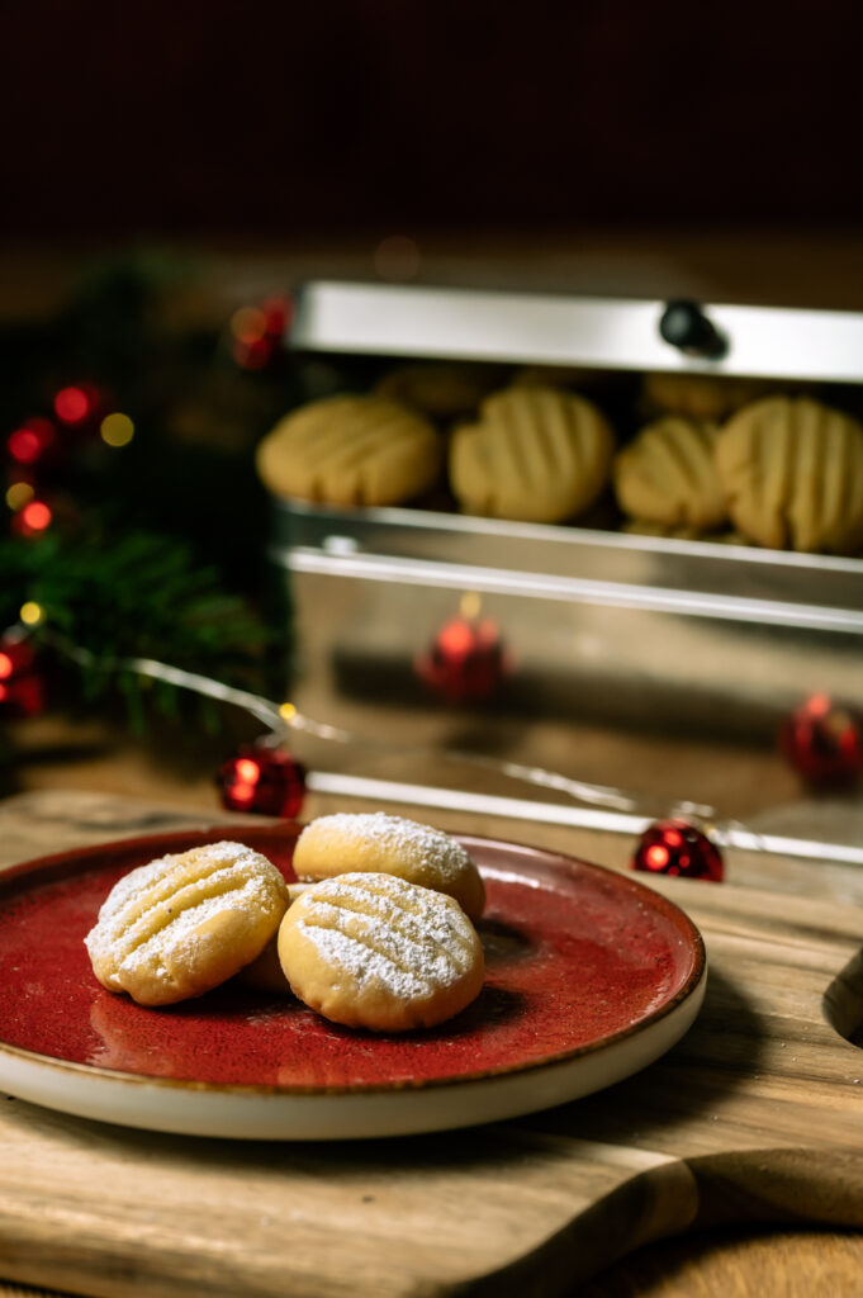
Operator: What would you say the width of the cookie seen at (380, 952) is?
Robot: 45 millimeters.
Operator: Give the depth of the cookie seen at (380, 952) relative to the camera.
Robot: 491 millimeters.
